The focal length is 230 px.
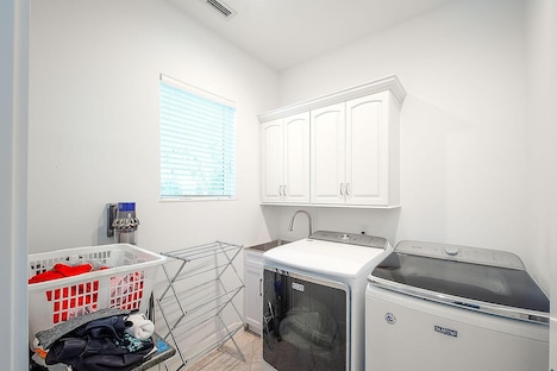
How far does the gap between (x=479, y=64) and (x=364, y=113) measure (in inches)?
35.4

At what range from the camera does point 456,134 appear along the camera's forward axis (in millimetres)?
1595

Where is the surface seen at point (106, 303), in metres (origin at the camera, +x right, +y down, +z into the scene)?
(-0.74, 0.54, 1.17)

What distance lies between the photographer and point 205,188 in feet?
7.49

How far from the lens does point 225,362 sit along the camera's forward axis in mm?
2049

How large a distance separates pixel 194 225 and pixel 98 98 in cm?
108

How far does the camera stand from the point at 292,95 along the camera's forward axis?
279 centimetres

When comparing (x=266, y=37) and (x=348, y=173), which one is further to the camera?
(x=266, y=37)

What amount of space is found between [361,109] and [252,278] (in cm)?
190

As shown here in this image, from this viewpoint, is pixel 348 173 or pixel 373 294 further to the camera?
pixel 348 173

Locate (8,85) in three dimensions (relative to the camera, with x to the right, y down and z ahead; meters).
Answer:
(-0.40, -0.15, 0.45)

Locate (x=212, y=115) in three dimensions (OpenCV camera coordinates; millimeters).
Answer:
(-562, -639, 2354)

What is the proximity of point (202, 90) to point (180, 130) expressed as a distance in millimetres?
418

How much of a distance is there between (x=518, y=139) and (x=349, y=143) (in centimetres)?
118

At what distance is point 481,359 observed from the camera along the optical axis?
2.63 ft

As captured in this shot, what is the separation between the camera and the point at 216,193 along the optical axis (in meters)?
2.35

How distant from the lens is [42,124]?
61.8 inches

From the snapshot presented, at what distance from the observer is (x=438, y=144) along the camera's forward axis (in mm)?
1677

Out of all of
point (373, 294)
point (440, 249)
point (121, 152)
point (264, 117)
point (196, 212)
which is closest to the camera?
point (373, 294)

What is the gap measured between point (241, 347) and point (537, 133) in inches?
111

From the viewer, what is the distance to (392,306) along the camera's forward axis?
107 cm

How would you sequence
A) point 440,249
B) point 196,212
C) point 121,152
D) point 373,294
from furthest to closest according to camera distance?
point 196,212
point 121,152
point 440,249
point 373,294

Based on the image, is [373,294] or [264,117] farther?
[264,117]
